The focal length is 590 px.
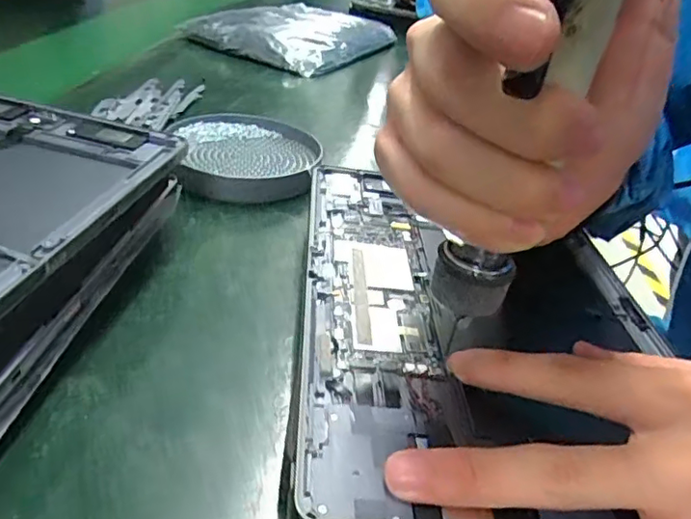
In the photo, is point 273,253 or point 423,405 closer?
point 423,405

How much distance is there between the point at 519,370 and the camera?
222mm

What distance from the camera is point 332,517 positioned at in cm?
17.5

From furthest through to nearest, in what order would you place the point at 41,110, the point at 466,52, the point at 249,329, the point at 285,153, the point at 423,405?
the point at 285,153, the point at 41,110, the point at 249,329, the point at 423,405, the point at 466,52

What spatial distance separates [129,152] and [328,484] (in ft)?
0.691

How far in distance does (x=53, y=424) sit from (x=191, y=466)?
0.055 metres

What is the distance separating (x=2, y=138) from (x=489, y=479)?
28.4cm

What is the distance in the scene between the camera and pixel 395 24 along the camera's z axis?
88.6 cm

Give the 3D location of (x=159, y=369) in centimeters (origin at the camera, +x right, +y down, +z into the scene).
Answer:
(-8.1, 4.8, 26.0)

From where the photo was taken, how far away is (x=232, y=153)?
438mm

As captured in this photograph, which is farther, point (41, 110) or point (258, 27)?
point (258, 27)

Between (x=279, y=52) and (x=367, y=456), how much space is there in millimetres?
565

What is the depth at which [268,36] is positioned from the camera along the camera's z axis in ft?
2.241

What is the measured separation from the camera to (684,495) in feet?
0.566

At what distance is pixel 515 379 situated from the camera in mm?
223

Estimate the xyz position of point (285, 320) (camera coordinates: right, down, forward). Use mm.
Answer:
(-30, 31, 297)

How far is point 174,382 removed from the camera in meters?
0.255

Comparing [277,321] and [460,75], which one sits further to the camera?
[277,321]

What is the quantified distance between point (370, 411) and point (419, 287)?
9.2 cm

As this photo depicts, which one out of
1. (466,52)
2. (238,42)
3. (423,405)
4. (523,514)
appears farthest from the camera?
(238,42)

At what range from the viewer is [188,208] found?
0.372m

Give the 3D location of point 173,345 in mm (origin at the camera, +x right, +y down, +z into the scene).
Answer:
(-80, 40, 275)

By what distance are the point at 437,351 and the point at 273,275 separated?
0.113 meters
